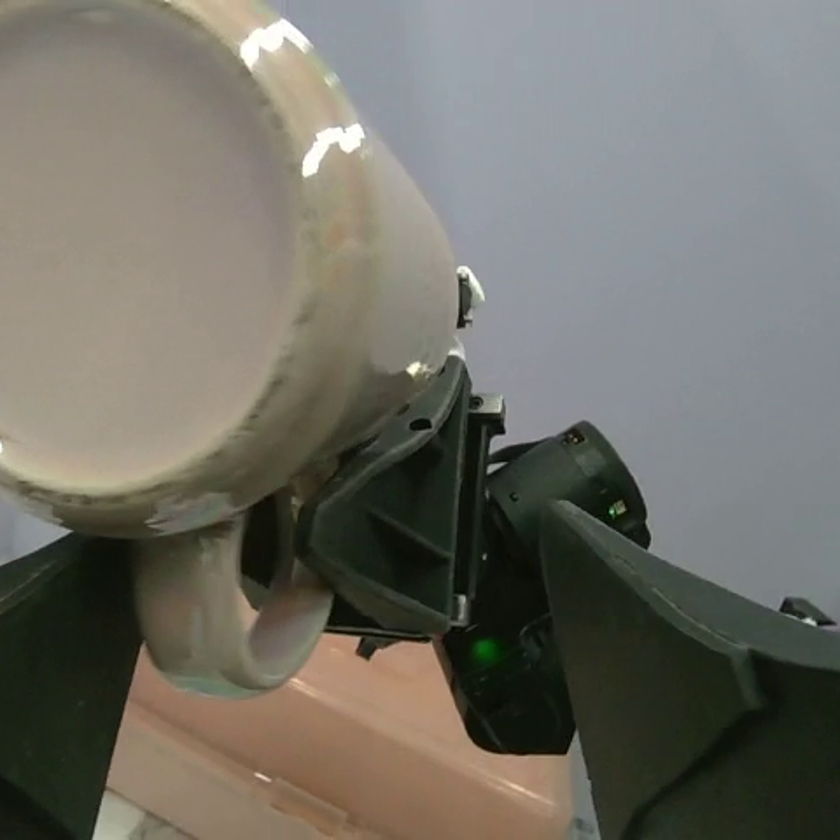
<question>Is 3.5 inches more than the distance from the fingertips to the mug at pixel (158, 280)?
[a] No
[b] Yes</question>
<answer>b</answer>
